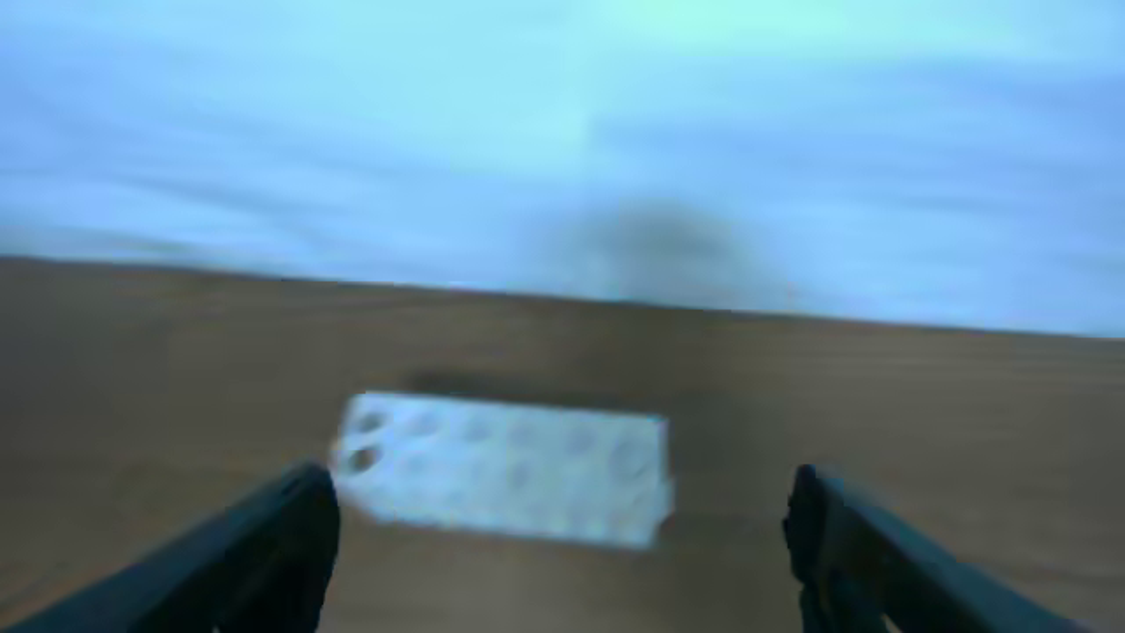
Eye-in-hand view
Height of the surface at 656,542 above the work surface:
0 in.
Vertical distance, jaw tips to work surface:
11 in.
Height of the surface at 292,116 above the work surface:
7 in.
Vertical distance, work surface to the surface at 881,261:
3 in.
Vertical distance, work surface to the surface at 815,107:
7 in.
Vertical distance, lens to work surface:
15 in.
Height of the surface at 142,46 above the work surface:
8 in.
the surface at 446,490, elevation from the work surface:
3 in.
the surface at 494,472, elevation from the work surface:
4 in.
